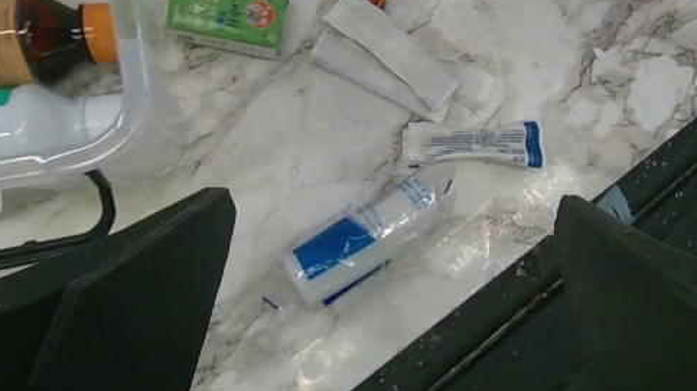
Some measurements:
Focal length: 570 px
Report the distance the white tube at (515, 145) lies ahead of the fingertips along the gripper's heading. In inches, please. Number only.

5.1

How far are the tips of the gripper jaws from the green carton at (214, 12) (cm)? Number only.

19.1

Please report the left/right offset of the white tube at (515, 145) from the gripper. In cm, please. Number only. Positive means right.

6.7

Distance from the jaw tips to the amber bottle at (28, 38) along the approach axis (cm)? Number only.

11.3

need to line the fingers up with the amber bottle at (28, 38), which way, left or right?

left

